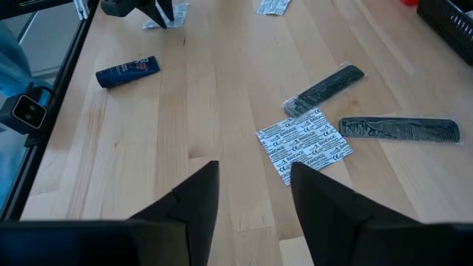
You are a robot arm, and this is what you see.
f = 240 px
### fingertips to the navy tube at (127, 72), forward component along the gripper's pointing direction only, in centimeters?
32.4 centimeters

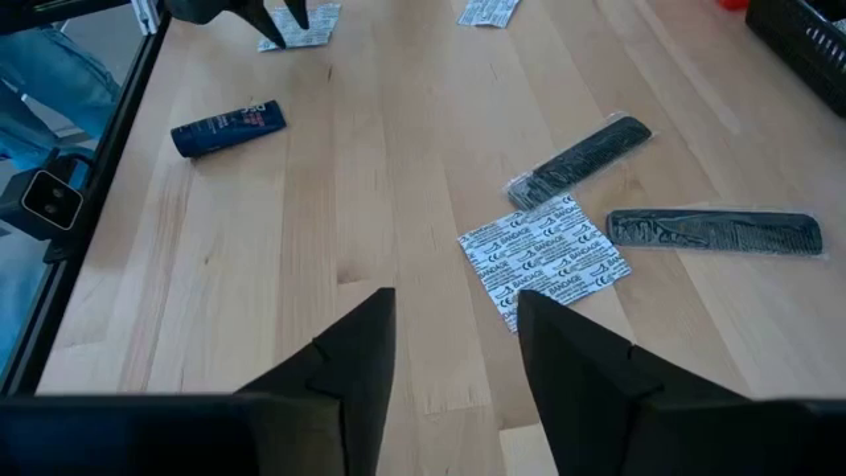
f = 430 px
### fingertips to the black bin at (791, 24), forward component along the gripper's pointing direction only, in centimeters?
27.4 centimeters

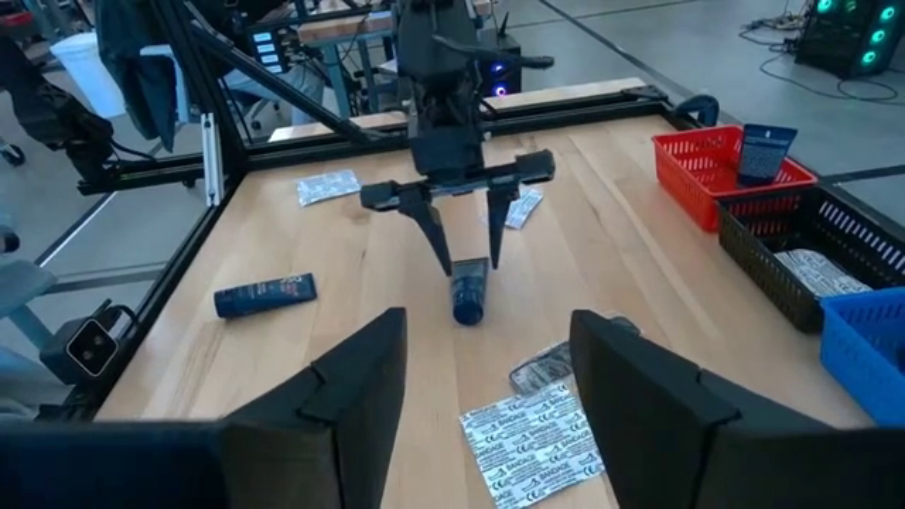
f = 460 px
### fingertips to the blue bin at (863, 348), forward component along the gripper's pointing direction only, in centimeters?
17.3 centimeters

